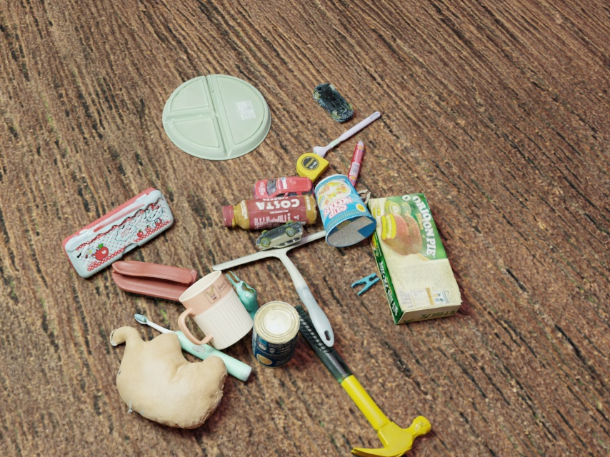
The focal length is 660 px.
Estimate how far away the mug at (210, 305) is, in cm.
108.2
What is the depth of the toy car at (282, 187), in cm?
127.7
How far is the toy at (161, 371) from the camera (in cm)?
105.4
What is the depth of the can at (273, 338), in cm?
108.1
